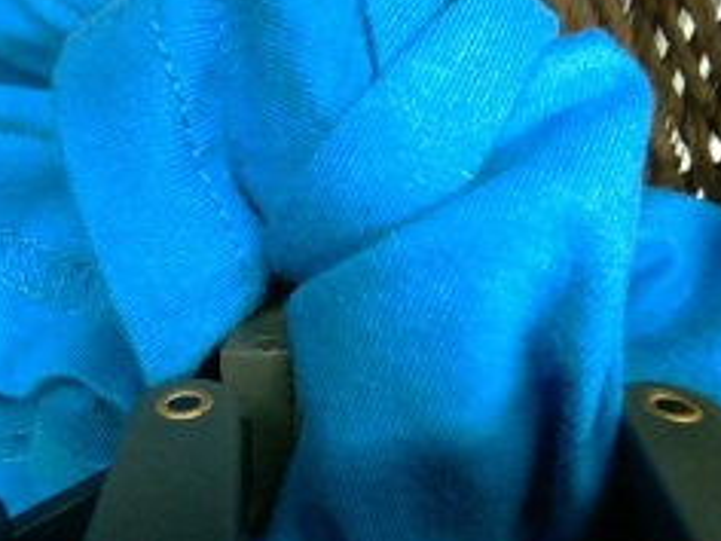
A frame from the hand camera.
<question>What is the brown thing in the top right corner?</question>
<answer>A woven, wicker-like surface</answer>
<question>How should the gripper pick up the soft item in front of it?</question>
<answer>Pinch a thick fold and lift slowly</answer>
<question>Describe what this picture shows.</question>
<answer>A close-up view shows a bright blue piece of fabric, folded and bunched up, with stitched seams on the left side. Dark gripper fingers with brass-coloured rings reach in from the bottom, around part of the cloth. A brown woven surface with light gaps shows in the top right corner.</answer>
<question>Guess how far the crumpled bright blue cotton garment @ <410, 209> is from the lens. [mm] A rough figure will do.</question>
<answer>Approximately 75 mm.</answer>
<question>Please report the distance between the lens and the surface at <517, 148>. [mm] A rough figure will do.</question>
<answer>Approximately 76 mm.</answer>
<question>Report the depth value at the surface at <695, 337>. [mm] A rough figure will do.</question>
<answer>Approximately 91 mm.</answer>
